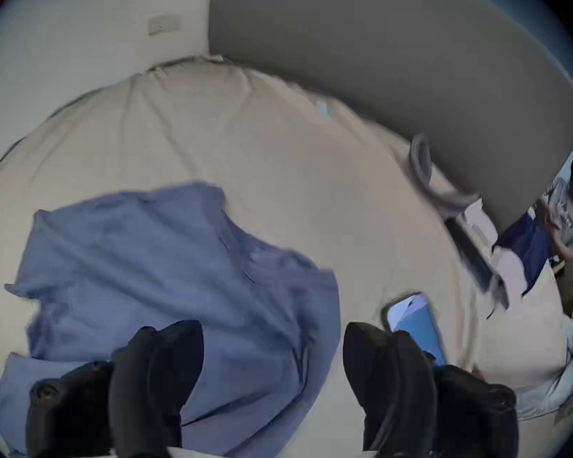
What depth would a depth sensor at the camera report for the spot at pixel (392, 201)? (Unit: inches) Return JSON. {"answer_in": 12.0}
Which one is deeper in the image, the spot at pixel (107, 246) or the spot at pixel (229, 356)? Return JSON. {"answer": "spot at pixel (107, 246)"}
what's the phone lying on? the cream bed sheet
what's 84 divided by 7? 12
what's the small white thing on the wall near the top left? looks like a wall socket or switch plate
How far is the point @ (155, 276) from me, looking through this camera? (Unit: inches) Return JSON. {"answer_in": 6.7}
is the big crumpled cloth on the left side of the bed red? No, that cloth is blue.
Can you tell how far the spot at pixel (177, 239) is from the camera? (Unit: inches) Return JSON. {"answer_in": 7.7}
